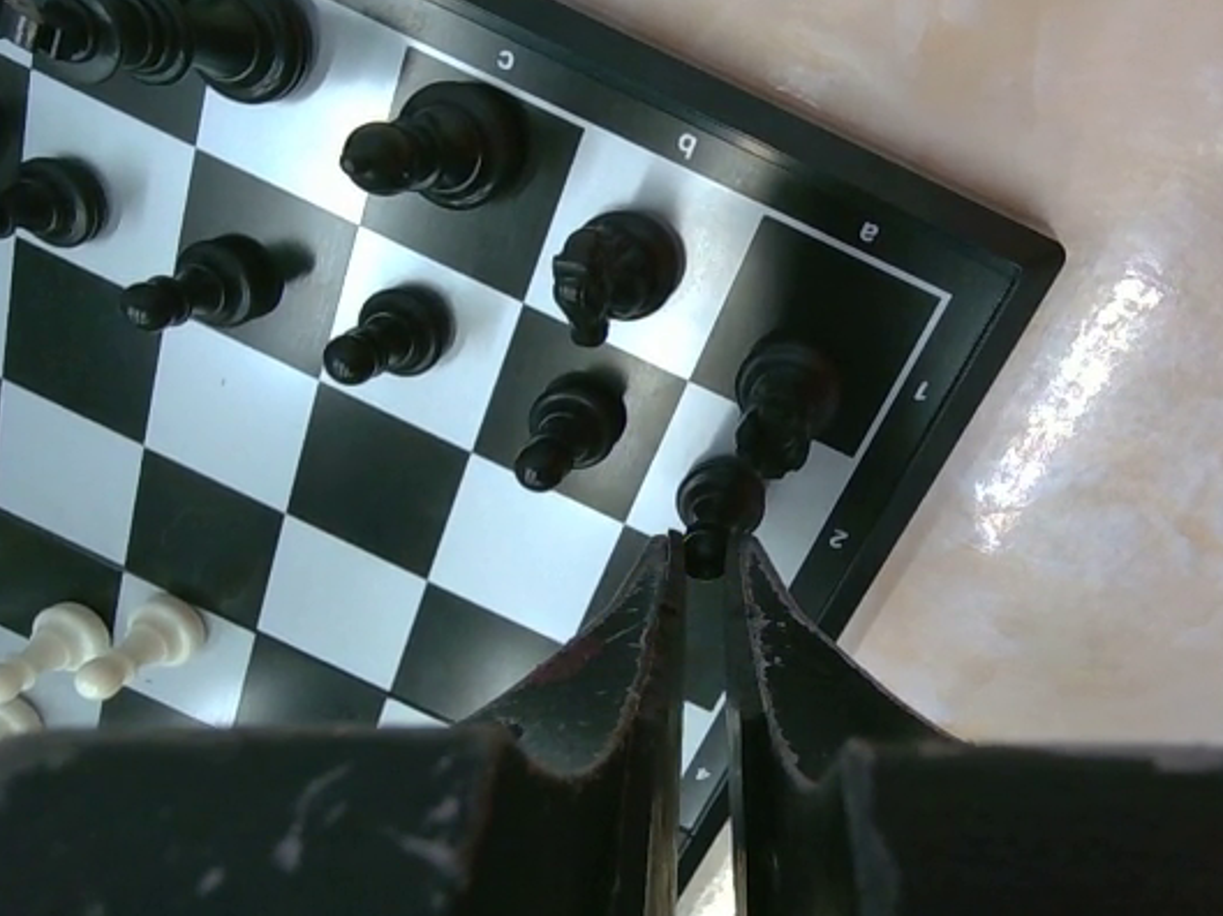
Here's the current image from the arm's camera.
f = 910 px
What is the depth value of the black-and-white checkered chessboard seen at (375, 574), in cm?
18.4 cm
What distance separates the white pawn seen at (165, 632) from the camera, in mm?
190 mm
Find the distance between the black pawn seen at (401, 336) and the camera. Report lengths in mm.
153 mm
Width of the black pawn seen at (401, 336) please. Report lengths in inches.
0.6 in
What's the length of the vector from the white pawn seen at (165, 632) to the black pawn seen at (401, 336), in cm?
9.5 cm
